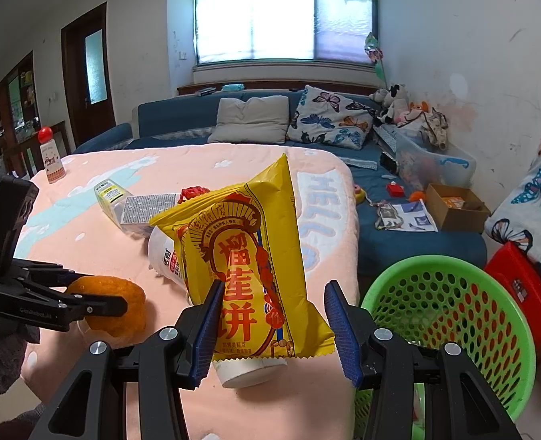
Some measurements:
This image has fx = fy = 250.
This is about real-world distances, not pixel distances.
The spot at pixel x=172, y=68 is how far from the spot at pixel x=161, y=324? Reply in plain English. A string stretched from the spot at pixel x=161, y=324 to the spot at pixel x=172, y=68 would measure 248.0 cm.
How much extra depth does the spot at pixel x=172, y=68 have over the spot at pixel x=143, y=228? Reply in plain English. From the camera, the spot at pixel x=172, y=68 is more distant than the spot at pixel x=143, y=228 by 164.2 cm.
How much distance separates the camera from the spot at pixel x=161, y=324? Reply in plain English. The spot at pixel x=161, y=324 has a depth from the camera of 22.0 cm.
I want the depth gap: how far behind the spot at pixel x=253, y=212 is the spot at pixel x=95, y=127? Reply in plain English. The range offset of the spot at pixel x=95, y=127 beyond the spot at pixel x=253, y=212 is 230.7 cm.
